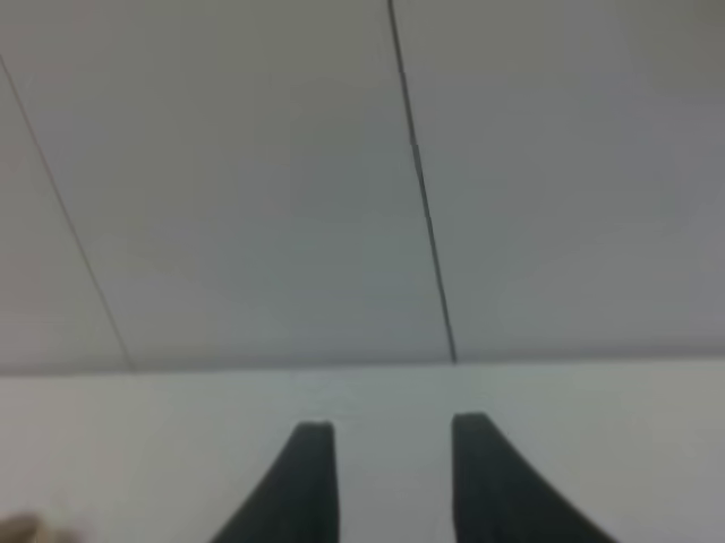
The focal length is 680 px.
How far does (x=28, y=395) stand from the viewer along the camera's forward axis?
76.6cm

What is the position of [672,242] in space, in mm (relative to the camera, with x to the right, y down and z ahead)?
(245, -26, 542)

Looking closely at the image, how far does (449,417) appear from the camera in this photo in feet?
1.907

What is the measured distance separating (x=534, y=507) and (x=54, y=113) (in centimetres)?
67.4

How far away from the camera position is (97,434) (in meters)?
0.669

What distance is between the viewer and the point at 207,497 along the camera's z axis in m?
0.561

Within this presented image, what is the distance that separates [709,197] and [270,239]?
1.243ft

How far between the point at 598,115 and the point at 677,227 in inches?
4.36

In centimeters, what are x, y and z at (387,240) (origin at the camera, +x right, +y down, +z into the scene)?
(2.5, -3.2, 62.5)

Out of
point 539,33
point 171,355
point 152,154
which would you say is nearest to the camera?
point 539,33

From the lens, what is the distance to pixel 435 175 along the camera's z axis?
0.573m

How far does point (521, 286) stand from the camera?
0.606 meters

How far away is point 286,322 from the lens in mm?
714

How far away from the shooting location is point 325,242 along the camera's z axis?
646mm

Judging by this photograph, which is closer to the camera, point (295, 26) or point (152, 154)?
point (295, 26)

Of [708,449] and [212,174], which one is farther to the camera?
[212,174]

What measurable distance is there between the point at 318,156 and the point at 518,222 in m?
0.181

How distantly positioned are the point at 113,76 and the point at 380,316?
0.329 meters

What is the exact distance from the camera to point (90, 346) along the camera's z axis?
832 millimetres

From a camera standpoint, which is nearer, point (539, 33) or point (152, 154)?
point (539, 33)

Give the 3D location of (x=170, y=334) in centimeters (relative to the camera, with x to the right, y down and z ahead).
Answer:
(-21.4, 6.6, 77.2)

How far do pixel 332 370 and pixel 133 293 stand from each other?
0.246 meters

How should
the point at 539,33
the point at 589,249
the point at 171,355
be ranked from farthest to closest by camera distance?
1. the point at 171,355
2. the point at 589,249
3. the point at 539,33
